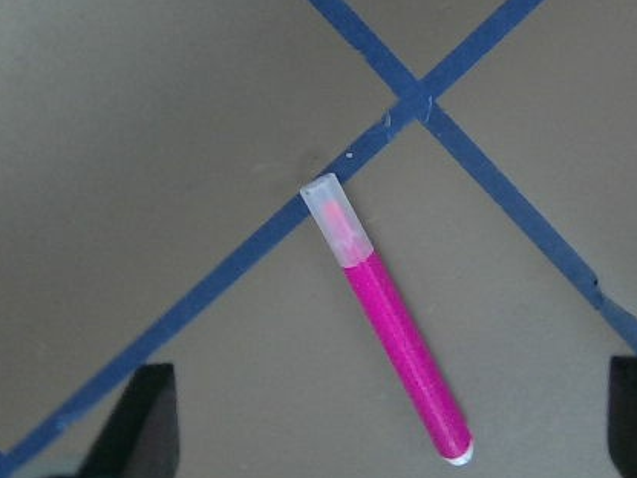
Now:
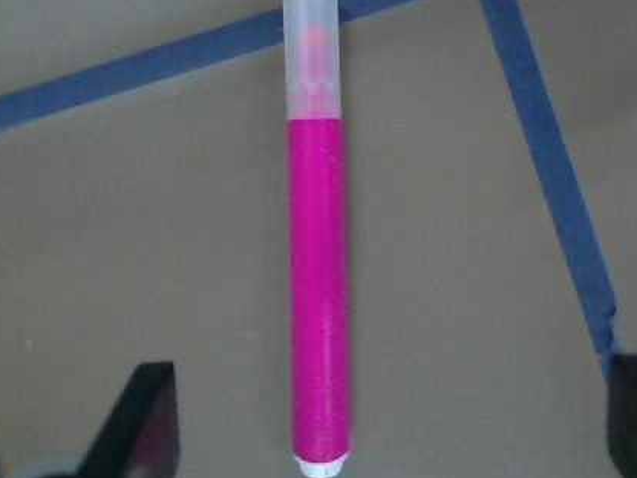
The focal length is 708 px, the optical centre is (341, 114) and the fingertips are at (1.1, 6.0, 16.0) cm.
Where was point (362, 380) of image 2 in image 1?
[460, 392]
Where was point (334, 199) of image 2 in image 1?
[396, 306]
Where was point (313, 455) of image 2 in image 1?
[453, 453]
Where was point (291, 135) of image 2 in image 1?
[349, 278]
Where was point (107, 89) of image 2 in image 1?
[212, 294]
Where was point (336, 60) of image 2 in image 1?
[353, 215]
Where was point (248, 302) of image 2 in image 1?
[370, 379]
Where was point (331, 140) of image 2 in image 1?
[375, 269]
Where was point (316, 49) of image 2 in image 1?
[338, 217]
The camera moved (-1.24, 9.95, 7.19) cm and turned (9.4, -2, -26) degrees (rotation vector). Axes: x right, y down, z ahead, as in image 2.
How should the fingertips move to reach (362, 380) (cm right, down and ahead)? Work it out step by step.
In image 1: (460, 392)
Lens distortion: small
Without the rotation = (460, 392) rotated by (-9.4, 2, 26) degrees = (322, 567)
Shift in y = 567 − 380 = 187 px
Pixels from centre = 567 − 114 = 453 px
Depth = (focal length × move down − pixels from centre × move ahead) / shift = (708 × 9.95 − 453 × 7.19) / 187 = (7044.6 − 3257.07) / 187 = 3787.53 / 187 = 20.3 cm
Right of the camera = (x − centre x) × depth / focal length = (362 − 341) × 20.3 / 708 = 0.6 cm
Down from the camera = (y − centre y) × depth / focal length = (380 − 114) × 20.3 / 708 = 7.6 cm
Offset = (right, down, depth) − fingertips = (0.6, 7.6, 20.3) − (1.1, 6.0, 16.0) = (-0.5, 1.6, 4.3) cm
Between the fingers? no
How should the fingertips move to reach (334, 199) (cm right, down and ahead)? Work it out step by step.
In image 1: (396, 306)
Lens distortion: small
Without the rotation = (396, 306) rotated by (-9.4, 2, 26) degrees = (302, 445)
Shift in y = 445 − 199 = 246 px
Pixels from centre = 445 − 114 = 331 px
Depth = (focal length × move down − pixels from centre × move ahead) / shift = (708 × 9.95 − 331 × 7.19) / 246 = (7044.6 − 2379.89) / 246 = 4664.71 / 246 = 19.0 cm
Right of the camera = (x − centre x) × depth / focal length = (334 − 341) × 19.0 / 708 = -0.2 cm
Down from the camera = (y − centre y) × depth / focal length = (199 − 114) × 19.0 / 708 = 2.3 cm
Offset = (right, down, depth) − fingertips = (-0.2, 2.3, 19.0) − (1.1, 6.0, 16.0) = (-1.3, -3.7, 3.0) cm
Between the fingers? no
